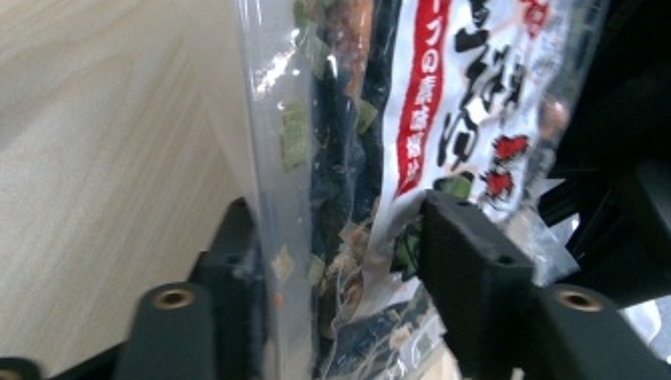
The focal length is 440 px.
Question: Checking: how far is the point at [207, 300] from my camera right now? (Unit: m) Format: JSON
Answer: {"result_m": 0.065}

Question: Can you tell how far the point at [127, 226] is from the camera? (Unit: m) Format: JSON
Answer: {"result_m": 0.141}

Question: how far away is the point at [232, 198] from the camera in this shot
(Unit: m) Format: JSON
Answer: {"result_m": 0.169}

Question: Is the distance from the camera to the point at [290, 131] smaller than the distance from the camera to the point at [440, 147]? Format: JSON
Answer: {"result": true}

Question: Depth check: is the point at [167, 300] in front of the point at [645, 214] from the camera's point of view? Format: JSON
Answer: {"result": true}

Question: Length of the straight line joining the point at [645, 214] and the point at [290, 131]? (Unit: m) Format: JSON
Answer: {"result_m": 0.281}

